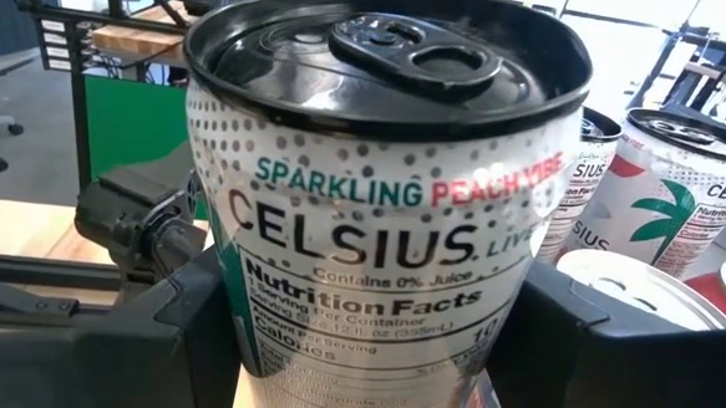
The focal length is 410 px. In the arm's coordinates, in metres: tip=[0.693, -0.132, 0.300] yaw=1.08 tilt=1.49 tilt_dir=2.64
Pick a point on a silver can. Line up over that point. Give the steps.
Silver can: at (624, 278)
Where the gripper would land: (367, 247)
Gap right in the image ~ 0.094 m
Gap up in the image ~ 0.017 m, ignoring height (the point only appears below the landing spot because of the viewpoint)
Image right, in the arm's axes = (cos(yaw), sin(yaw)) = (cos(1.08), sin(1.08)) = (0.471, 0.882)
Image up, in the arm's axes = (-sin(yaw), cos(yaw)) = (-0.882, 0.471)
Move = gap right * image right + gap up * image up = 0.094 * (0.471, 0.882) + 0.017 * (-0.882, 0.471) = (0.029, 0.091) m
New position = tip + move = (0.693, -0.132) + (0.029, 0.091) = (0.722, -0.041) m
Length of the move = sqrt(0.029**2 + 0.091**2) = 0.096 m
Already lined up (within 0.02 m)? 0.096 >= 0.02, so no
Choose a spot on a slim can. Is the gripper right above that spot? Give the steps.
Slim can: at (599, 128)
Where the gripper would land: (367, 247)
Gap right in the image ~ 0.104 m
Gap up in the image ~ 0.075 m
Image right, in the arm's axes = (cos(yaw), sin(yaw)) = (cos(1.08), sin(1.08)) = (0.471, 0.882)
Image up, in the arm's axes = (-sin(yaw), cos(yaw)) = (-0.882, 0.471)
Move = gap right * image right + gap up * image up = 0.104 * (0.471, 0.882) + 0.075 * (-0.882, 0.471) = (-0.017, 0.127) m
New position = tip + move = (0.693, -0.132) + (-0.017, 0.127) = (0.676, -0.005) m
Length of the move = sqrt((-0.017)**2 + 0.127**2) = 0.128 m
Lined up (within 0.02 m)? 0.128 >= 0.02, so no
